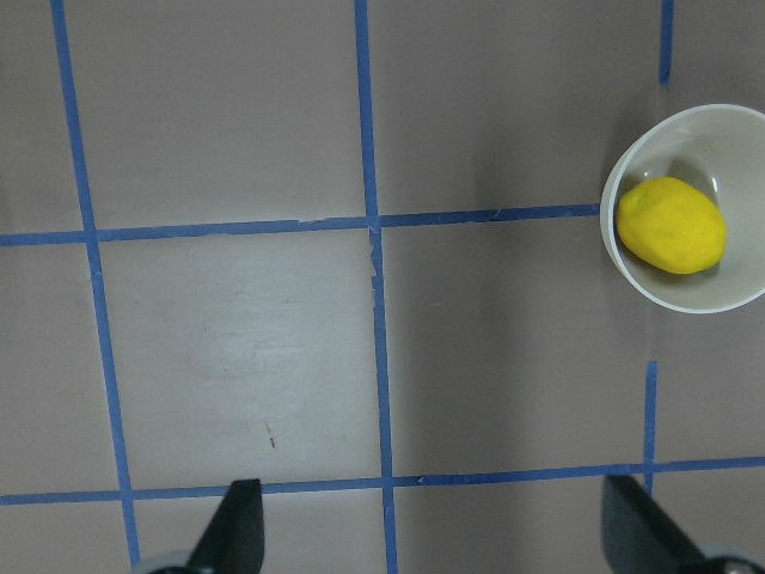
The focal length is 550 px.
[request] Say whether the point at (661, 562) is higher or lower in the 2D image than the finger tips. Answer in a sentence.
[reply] In the 2D image, the point at (661, 562) appears lower than the finger tips.
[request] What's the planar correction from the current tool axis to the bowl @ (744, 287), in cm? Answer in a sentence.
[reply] To line the gripper up with the bowl @ (744, 287) in its own frame, it should move 25.9 cm right and 2.9 cm up.
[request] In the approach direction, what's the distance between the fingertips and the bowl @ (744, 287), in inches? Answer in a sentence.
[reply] Counting only the direction the gripper points, the bowl @ (744, 287) is ahead of the jaw tips by 10.6 in.
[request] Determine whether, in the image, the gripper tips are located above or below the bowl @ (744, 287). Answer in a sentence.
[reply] The gripper tips appear below the bowl @ (744, 287) in the image.
